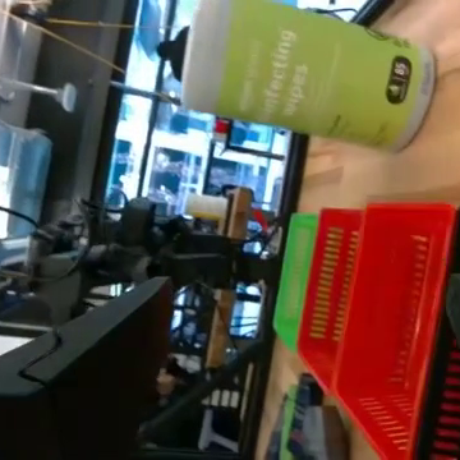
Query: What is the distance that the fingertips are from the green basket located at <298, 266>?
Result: 437mm in a straight line.
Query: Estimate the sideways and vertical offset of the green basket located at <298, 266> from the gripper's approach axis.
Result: It's 13mm right and 182mm down.
